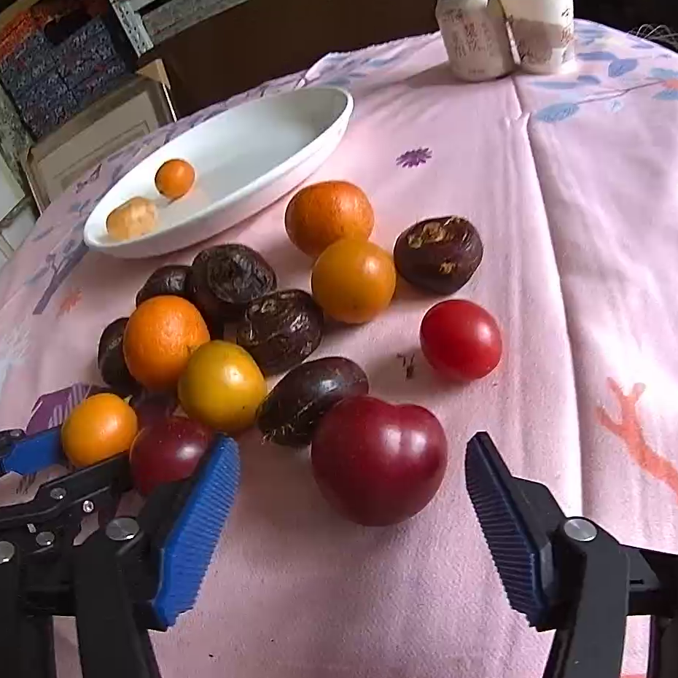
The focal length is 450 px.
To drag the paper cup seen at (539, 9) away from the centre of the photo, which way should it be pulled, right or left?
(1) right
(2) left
(1)

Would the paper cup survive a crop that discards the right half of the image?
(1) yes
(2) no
(2)

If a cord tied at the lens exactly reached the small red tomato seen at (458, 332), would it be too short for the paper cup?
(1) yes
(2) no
(1)

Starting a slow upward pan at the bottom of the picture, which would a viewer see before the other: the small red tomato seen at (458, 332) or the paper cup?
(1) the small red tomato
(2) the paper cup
(1)

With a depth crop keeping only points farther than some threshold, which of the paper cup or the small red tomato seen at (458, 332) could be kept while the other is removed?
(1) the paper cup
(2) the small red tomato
(1)

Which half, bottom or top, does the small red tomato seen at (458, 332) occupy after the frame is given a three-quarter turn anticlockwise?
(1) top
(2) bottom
(2)

